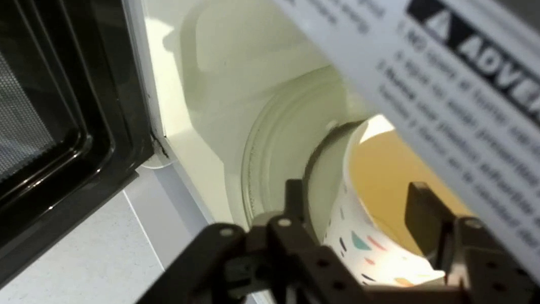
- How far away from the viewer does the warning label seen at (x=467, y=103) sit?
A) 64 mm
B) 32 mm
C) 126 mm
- A) 64 mm
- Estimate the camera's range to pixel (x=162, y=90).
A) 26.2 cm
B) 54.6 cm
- A) 26.2 cm
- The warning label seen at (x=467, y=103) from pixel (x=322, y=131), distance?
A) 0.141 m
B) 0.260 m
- B) 0.260 m
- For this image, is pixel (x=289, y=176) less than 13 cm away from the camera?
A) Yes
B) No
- B) No
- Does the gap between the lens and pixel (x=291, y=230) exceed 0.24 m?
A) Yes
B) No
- B) No
